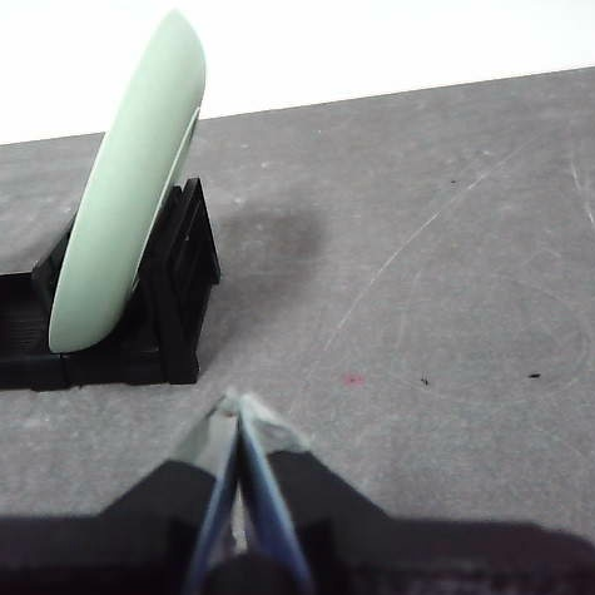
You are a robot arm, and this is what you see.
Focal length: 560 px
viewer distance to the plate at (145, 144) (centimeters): 23.9
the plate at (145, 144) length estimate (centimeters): 17.2
